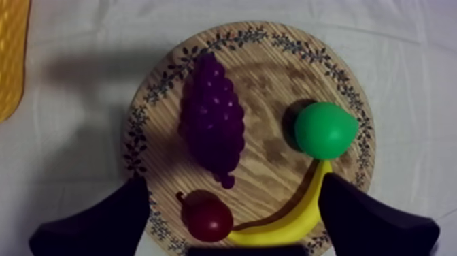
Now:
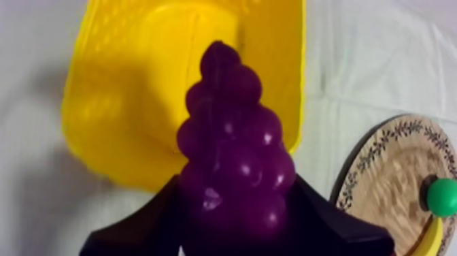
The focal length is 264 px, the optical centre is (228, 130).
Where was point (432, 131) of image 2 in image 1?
[291, 39]
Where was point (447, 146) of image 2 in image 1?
[327, 57]
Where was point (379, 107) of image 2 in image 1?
[183, 21]
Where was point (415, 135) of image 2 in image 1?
[253, 46]
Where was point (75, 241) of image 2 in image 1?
out of view
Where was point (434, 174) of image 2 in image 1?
[311, 99]
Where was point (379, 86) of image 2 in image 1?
out of view
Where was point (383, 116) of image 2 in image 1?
[192, 31]
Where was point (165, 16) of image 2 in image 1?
out of view
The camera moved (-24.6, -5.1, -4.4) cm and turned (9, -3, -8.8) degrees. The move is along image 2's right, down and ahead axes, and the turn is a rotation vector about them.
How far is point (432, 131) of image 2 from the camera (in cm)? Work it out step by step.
In image 1: (291, 39)
Lens distortion: too large to triangulate
Estimated depth ≈ 35.0 cm
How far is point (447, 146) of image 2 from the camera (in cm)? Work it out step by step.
In image 1: (327, 57)
Lens distortion: too large to triangulate
Estimated depth ≈ 35.4 cm
